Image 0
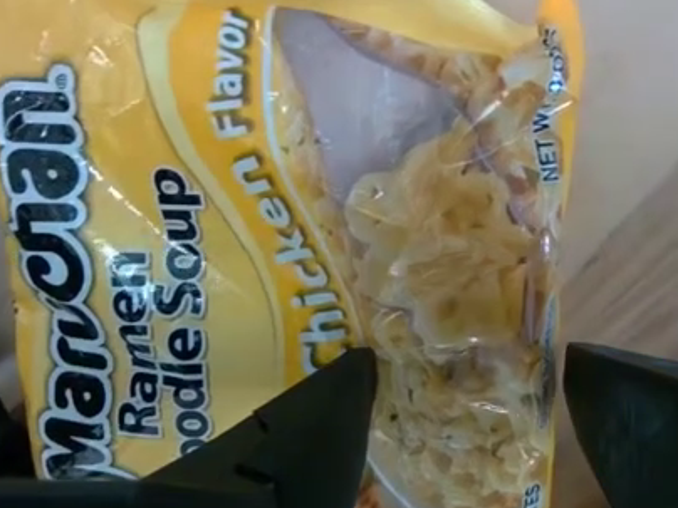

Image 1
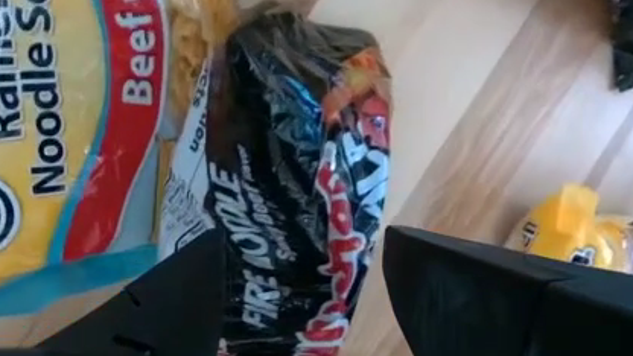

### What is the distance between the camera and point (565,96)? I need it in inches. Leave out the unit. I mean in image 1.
10.4

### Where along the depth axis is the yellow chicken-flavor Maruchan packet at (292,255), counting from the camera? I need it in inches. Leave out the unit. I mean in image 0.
3.8

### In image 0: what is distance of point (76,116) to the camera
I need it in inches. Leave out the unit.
3.8

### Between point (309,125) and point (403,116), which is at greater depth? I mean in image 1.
point (403,116)

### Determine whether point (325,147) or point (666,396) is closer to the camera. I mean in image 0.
point (666,396)

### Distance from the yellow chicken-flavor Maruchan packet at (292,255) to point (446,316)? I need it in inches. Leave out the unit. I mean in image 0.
1.2

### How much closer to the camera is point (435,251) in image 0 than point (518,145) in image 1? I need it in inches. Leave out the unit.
6.5

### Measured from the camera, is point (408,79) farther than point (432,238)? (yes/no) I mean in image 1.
yes

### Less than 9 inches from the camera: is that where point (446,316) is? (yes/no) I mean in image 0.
yes

